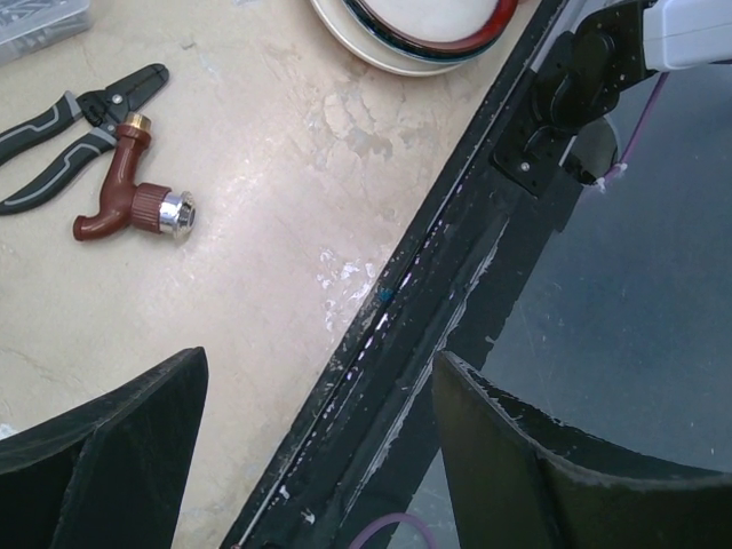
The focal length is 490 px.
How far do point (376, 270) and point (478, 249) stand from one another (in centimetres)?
11.1

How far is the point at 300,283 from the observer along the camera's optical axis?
436 mm

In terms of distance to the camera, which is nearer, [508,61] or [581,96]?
[581,96]

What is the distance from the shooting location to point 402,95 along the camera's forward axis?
0.497 m

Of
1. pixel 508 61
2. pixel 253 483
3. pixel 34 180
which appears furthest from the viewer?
pixel 508 61

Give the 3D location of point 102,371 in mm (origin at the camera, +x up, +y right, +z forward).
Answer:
(-75, -204, 370)

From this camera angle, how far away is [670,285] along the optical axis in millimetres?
588

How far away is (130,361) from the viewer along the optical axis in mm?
378

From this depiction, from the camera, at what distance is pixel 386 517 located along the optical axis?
1.405ft

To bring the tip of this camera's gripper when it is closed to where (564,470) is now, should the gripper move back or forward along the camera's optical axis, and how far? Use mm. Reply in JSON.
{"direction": "back", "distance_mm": 84}

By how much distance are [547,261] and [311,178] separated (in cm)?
26.2

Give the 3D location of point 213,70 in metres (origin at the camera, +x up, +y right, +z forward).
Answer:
(0.181, -0.136, 0.430)

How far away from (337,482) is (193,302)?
196mm

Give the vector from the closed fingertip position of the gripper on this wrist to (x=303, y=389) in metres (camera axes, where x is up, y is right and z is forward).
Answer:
(-0.075, -0.040, 0.278)

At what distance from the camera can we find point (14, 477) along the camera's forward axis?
5.9cm

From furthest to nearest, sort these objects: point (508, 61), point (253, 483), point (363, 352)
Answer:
point (508, 61), point (363, 352), point (253, 483)

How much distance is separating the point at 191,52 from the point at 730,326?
67.7cm

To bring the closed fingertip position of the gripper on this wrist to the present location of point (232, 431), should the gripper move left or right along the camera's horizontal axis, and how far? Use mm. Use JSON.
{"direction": "left", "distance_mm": 96}

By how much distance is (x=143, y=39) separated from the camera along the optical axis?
16.18 inches

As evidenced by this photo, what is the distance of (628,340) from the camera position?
554 mm

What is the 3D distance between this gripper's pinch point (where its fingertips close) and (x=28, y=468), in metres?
0.090

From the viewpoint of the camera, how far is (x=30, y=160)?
36.7 cm

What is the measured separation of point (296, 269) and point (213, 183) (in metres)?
0.103

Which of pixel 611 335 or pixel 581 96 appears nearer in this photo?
pixel 581 96

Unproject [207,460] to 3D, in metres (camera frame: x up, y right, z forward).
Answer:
(-0.150, -0.128, 0.390)

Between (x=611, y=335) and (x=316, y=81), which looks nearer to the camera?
(x=316, y=81)

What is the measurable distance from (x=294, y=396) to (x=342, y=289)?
103 mm
